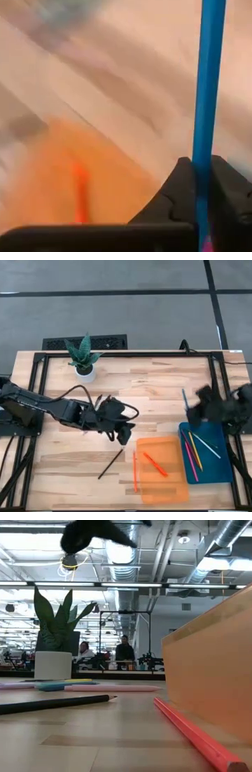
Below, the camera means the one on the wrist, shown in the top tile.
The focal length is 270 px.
Input: Tell me the distance from the camera to the surface at [44, 170]. Round it. Tell me briefly.
Output: Roughly 42 centimetres from the viewpoint.
Input: Range to the surface at [136, 75]? Round it. Tell me briefly.
Output: It's roughly 37 centimetres from the lens.
Input: Find out if the surface at [113, 103] is farther than 26 centimetres from the camera
Output: Yes
Input: How far from the surface at [136, 75] is the surface at [132, 176]? Round it. Tell me briefly.
Output: They're about 14 centimetres apart.
Input: Find the distance between the surface at [72, 173] and the camera. Round it. Tell me briefly.
Output: About 40 centimetres from the camera.
Input: Can you measure the surface at [44, 170] to the surface at [221, 81]? Round it. Tell me briefly.
Output: It's about 29 centimetres.
Input: dist the surface at [126, 24] to the surface at [72, 173]? Round it. Tell me briefly.
Output: The distance is about 23 centimetres.
